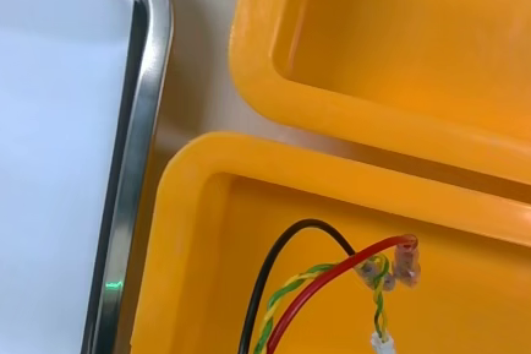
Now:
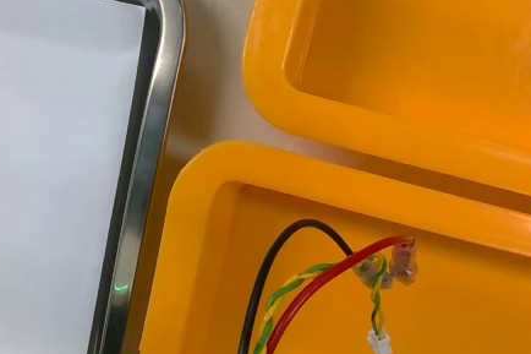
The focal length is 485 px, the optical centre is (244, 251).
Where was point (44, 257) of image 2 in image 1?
[36, 254]
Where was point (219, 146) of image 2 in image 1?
[207, 137]
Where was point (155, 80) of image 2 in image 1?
[144, 72]
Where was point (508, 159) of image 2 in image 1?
[500, 146]
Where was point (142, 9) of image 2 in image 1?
[130, 1]
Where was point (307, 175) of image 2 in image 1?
[297, 165]
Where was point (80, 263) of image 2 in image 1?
[72, 259]
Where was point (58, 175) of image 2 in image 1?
[48, 171]
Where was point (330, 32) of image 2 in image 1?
[321, 21]
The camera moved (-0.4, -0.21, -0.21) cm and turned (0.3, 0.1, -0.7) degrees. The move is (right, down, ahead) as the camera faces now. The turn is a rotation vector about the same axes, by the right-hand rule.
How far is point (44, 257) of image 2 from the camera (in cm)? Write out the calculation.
In image 1: (36, 254)
Lens distortion: small
With the camera's turn undone = (36, 254) rotated by (-0.3, -0.1, 0.7) degrees = (35, 254)
Disparity in x = 35 - 44 = -9 px, too small to triangulate
Depth by eye ~ 26.5 cm
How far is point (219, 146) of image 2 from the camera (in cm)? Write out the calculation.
In image 1: (207, 137)
Lens distortion: small
With the camera's turn undone = (207, 137) rotated by (-0.3, -0.1, 0.7) degrees = (208, 139)
Disparity in x = 208 - 219 = -11 px
Pixels from centre = 208 - 244 = -36 px
Depth = (focal length * move right - pixels from centre * move ahead) / disparity = (485 * (-0.4) - (-36) * (-0.21)) / (-11) = (-194 - 7.56) / (-11) = -201.56 / (-11) = 18.3 cm
